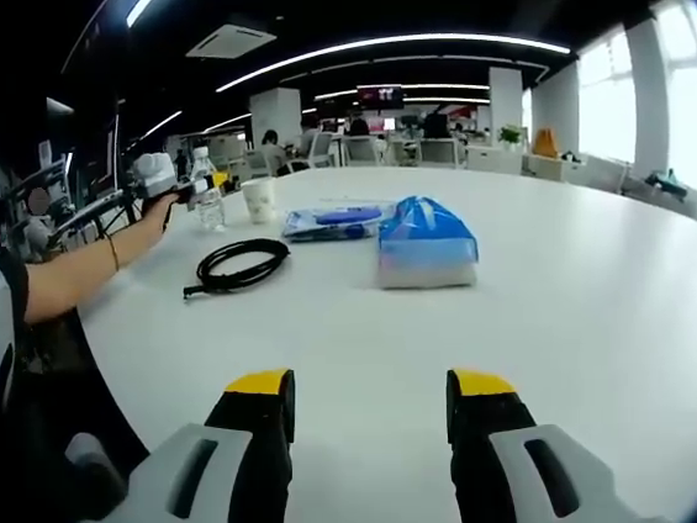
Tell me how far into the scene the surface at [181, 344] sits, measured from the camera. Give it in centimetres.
20.7 centimetres.
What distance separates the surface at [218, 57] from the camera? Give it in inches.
115.8 inches.
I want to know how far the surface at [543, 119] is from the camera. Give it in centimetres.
360.8 centimetres.
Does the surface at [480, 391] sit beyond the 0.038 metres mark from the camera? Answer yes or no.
Yes.
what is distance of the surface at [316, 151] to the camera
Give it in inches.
118.8 inches.
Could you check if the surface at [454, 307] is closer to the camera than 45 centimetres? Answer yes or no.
Yes.
